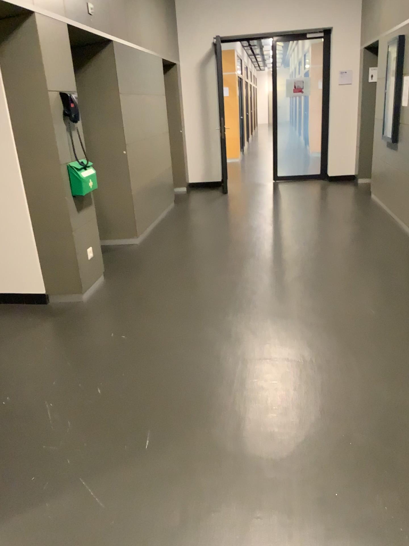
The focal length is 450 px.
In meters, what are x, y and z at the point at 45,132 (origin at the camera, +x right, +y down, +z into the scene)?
(-1.14, -0.96, 3.24)

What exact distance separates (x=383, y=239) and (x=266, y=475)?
3.40 metres

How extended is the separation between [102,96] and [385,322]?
3.50 metres

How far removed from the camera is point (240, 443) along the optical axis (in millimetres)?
2018

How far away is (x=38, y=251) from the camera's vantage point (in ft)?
11.7

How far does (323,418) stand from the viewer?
2.14 metres

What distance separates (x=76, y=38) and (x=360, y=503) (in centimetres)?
454

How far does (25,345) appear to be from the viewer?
3023 mm

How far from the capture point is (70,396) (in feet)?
8.00

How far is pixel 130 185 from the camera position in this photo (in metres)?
4.90

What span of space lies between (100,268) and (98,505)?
254cm

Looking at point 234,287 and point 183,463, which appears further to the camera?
point 234,287

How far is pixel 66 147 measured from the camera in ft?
11.1

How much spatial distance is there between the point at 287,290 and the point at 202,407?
1.56 metres

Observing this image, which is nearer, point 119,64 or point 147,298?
point 147,298

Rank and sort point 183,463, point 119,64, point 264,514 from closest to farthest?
point 264,514
point 183,463
point 119,64

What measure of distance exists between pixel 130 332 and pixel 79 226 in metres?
1.09

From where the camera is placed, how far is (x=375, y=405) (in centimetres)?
220

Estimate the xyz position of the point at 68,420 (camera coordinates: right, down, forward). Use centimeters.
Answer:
(-67, 76, 225)

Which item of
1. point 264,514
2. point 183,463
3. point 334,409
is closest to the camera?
point 264,514

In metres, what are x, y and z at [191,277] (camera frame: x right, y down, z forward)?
(-0.10, 0.09, 4.00)

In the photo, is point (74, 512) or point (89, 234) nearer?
point (74, 512)

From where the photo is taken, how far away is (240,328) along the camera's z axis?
3.04 meters
